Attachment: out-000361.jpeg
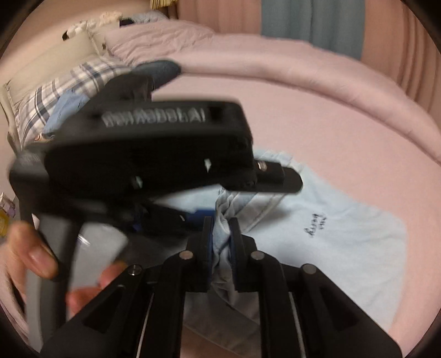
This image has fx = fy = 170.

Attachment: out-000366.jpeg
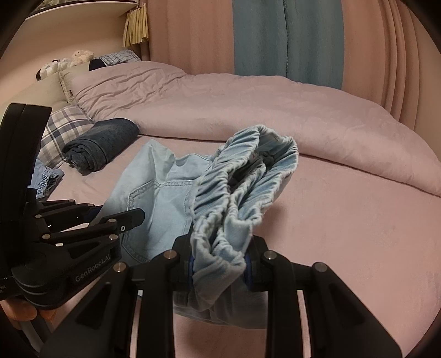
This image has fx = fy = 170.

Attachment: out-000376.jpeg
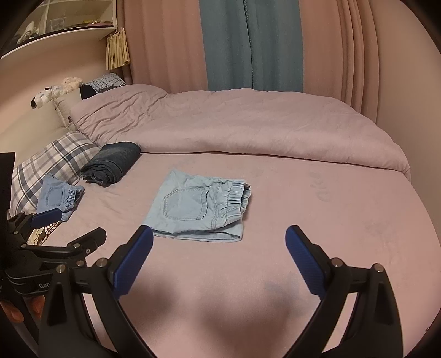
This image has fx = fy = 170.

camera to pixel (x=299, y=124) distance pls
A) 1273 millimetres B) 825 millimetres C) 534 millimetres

C

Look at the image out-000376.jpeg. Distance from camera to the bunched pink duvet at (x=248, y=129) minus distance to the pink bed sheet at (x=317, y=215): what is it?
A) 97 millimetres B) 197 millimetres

B

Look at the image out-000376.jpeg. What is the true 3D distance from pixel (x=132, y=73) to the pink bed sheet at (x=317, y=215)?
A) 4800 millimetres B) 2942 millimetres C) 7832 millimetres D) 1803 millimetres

D

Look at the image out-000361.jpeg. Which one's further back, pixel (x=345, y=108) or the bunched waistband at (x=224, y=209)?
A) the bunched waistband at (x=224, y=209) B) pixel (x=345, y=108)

B

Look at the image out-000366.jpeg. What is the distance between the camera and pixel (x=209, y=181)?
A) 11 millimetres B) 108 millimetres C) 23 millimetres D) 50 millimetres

B

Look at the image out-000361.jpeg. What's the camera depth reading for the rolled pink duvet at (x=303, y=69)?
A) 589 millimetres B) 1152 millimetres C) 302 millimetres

C

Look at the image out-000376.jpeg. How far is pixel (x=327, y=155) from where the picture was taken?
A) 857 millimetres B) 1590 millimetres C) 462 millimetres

C

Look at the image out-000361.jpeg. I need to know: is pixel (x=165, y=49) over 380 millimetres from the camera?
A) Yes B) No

A

